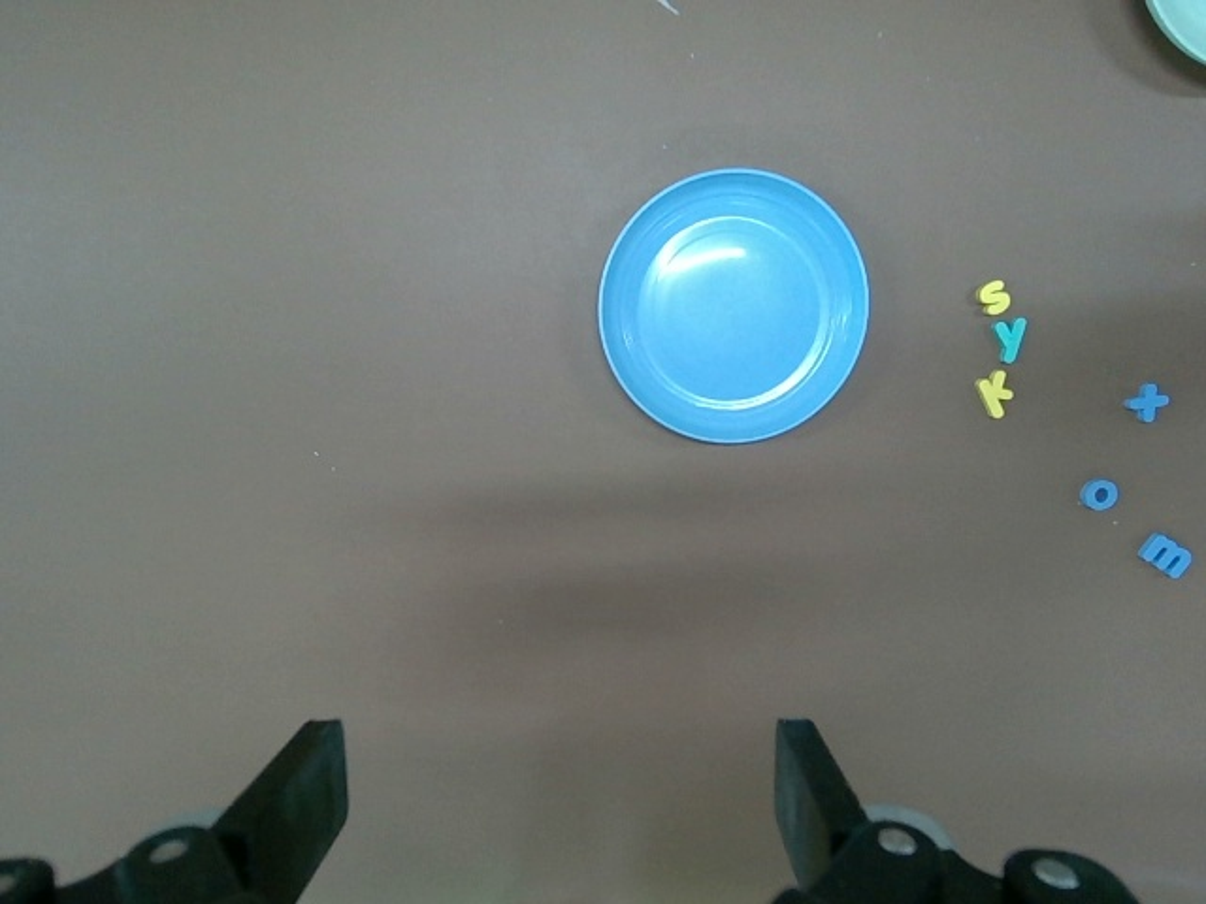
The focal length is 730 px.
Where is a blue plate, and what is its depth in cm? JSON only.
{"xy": [735, 302], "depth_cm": 55.0}
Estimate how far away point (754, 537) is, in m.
0.589
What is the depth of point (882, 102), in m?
0.527
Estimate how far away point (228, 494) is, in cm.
58.9
